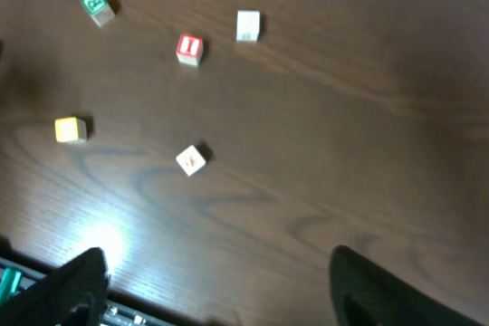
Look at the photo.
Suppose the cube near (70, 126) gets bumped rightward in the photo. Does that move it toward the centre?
Yes.

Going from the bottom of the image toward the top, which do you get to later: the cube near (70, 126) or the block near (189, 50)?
The block.

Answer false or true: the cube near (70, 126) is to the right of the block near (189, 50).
False.

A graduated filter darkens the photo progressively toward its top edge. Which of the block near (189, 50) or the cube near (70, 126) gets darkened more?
The block.

